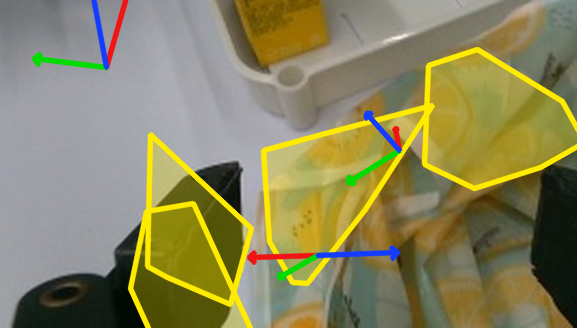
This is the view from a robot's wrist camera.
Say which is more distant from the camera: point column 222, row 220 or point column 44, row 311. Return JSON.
{"answer": "point column 222, row 220"}
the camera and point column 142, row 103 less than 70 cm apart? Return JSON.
{"answer": true}
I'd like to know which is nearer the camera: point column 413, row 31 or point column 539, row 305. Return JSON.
{"answer": "point column 539, row 305"}
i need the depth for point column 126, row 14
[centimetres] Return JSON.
{"answer_cm": 31.4}
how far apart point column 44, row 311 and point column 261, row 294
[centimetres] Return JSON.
{"answer_cm": 14.3}
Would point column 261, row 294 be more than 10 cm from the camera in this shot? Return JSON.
{"answer": true}
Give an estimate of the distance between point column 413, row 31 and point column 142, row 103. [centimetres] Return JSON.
{"answer_cm": 15.5}
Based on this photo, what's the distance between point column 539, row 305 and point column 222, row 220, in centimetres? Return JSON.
{"answer_cm": 16.0}
